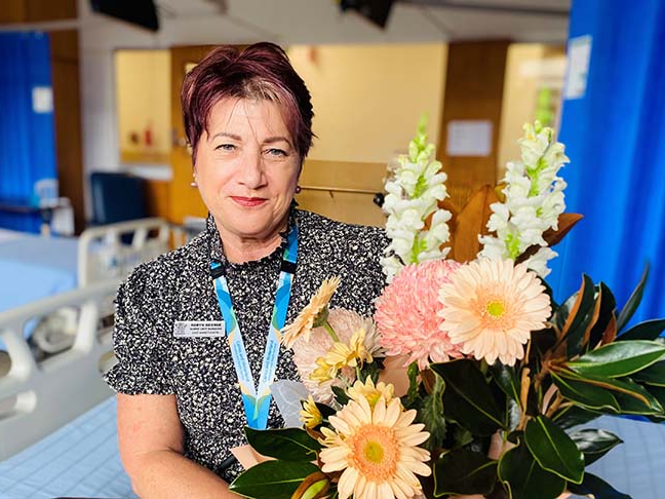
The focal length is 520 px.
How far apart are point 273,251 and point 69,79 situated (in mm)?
5424

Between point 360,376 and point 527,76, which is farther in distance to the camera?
point 527,76

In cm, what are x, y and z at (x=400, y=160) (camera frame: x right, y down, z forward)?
(7, -9, 55)

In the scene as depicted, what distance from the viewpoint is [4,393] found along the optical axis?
1394mm

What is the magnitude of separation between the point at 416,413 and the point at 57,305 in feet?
4.69

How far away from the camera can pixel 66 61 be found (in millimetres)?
5274

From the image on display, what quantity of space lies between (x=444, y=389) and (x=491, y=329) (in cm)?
10

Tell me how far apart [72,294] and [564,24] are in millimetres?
4221

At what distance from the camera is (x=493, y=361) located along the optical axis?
472 mm

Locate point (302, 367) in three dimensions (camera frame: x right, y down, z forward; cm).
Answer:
(-4, 14, 62)

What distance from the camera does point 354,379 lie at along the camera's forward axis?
0.60 metres

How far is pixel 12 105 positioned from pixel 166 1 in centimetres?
190

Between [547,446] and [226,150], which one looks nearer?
[547,446]

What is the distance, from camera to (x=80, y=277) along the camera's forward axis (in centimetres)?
296

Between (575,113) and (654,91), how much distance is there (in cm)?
25

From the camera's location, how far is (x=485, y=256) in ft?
1.75

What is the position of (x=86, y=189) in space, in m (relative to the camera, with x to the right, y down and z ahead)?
(-2.83, -0.69, 5.78)

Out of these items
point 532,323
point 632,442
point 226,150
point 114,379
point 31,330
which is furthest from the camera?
point 31,330

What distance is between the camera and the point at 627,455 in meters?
1.53

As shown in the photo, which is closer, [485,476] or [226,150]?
[485,476]

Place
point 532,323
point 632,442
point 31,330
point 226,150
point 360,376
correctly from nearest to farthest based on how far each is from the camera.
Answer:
point 532,323 < point 360,376 < point 226,150 < point 632,442 < point 31,330

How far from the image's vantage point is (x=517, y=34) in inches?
174

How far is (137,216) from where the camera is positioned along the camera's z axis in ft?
17.6
